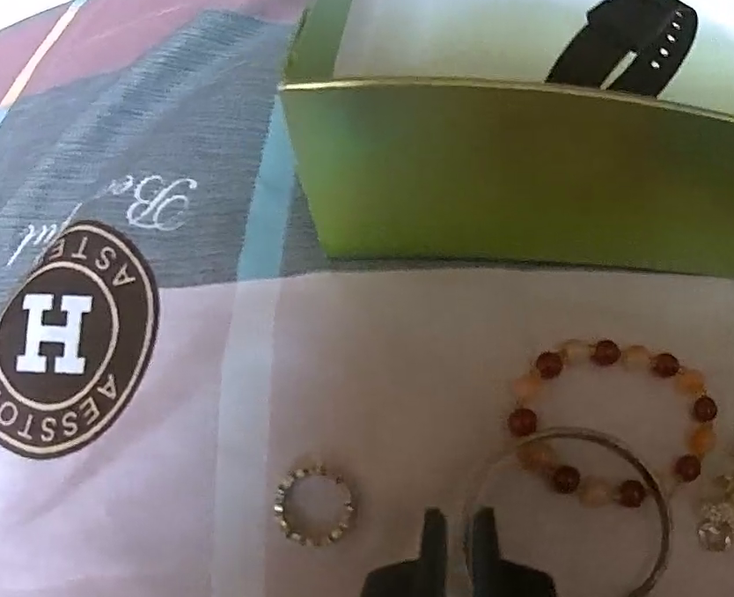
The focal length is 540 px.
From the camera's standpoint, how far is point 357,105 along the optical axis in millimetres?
115

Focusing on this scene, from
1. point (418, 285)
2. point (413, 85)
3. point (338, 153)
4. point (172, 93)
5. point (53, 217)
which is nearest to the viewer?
point (413, 85)

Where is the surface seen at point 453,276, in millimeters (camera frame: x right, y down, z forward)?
(27, -7, 166)

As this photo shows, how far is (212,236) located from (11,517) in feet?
0.39

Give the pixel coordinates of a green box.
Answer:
(634, 178)

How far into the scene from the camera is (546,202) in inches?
5.47

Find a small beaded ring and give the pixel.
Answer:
[315, 504]

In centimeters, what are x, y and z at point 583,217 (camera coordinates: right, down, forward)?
(5.9, -2.4, 14.2)

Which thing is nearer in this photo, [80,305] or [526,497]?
[526,497]

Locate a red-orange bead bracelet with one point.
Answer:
(612,422)

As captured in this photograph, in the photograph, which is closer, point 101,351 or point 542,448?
point 542,448

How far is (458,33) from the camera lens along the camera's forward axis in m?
0.23

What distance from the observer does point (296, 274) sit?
0.566ft

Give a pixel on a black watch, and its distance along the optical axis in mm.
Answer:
(625, 41), 143 mm

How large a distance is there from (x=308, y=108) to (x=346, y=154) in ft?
0.06

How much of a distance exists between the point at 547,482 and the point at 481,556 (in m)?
0.05

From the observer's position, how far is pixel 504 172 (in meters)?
0.13

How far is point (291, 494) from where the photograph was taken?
0.456 feet

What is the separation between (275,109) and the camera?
211 millimetres

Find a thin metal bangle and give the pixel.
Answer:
(572, 521)

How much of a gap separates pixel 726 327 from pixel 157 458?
18.4cm

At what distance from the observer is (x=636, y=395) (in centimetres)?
14.2
